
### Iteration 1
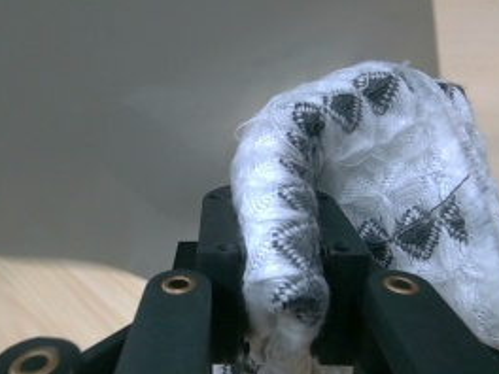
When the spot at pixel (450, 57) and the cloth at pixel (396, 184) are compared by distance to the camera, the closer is the cloth at pixel (396, 184).
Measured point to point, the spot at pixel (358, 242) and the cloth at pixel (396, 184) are 2.7 centimeters apart.
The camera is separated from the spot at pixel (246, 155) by 9.0 centimeters.

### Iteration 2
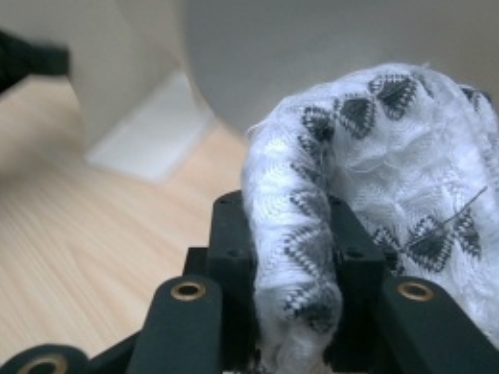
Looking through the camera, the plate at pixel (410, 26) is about 13.2 centimeters away.
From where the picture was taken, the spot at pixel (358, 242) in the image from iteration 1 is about 7.9 centimeters away.

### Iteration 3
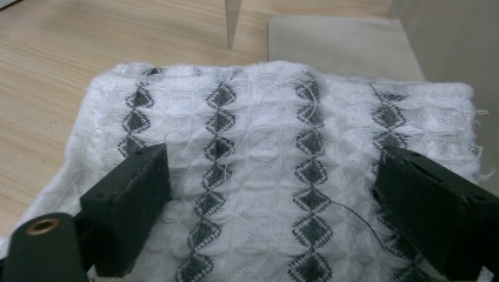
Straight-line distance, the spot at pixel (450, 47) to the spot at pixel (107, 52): 20.3 centimeters.
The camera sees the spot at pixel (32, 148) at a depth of 11.5 centimeters.
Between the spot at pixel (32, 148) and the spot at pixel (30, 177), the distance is 1.5 centimeters.
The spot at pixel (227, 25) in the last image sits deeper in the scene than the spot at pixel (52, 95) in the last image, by 2.8 centimeters.
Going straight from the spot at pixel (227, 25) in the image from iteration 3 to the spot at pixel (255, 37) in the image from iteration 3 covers 2.0 centimeters.
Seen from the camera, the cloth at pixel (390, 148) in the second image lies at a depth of 9.8 centimeters.
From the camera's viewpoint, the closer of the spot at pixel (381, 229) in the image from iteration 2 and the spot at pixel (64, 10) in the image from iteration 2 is the spot at pixel (381, 229) in the image from iteration 2.
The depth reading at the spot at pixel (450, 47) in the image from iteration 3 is 15.3 centimeters.
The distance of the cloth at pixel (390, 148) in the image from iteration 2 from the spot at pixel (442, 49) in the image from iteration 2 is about 6.2 centimeters.
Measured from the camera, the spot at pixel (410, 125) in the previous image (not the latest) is 9.7 centimeters away.
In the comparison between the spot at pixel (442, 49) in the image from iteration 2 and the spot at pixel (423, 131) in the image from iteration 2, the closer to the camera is the spot at pixel (423, 131) in the image from iteration 2.
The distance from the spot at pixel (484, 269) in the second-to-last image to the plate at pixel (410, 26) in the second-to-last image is 8.0 centimeters.
